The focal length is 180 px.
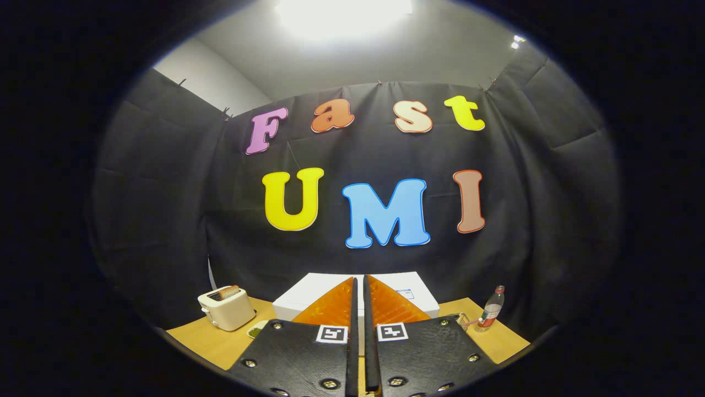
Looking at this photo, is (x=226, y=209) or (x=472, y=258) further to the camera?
(x=226, y=209)

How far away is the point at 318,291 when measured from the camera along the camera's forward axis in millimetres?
456

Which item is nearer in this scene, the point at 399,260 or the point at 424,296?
the point at 424,296

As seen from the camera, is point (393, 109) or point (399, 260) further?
point (393, 109)

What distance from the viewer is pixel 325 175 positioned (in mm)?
749

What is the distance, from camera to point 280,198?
2.500ft

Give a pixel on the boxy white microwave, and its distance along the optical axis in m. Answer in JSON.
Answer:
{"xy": [418, 293], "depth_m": 0.410}

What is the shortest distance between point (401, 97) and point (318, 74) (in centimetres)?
158.7

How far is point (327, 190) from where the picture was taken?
29.02 inches

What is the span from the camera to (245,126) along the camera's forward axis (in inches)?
34.37

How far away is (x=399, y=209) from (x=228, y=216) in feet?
2.820

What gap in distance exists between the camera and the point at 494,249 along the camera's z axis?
599 millimetres

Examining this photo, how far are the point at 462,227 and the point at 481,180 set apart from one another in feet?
0.827

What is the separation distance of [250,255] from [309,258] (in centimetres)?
33.0

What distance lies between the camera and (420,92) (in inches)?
29.31

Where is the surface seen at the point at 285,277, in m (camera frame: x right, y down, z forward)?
(-0.328, 0.379, 0.723)

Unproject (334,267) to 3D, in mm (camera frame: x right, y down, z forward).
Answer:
(-92, 292, 697)

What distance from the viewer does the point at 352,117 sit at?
0.776 metres
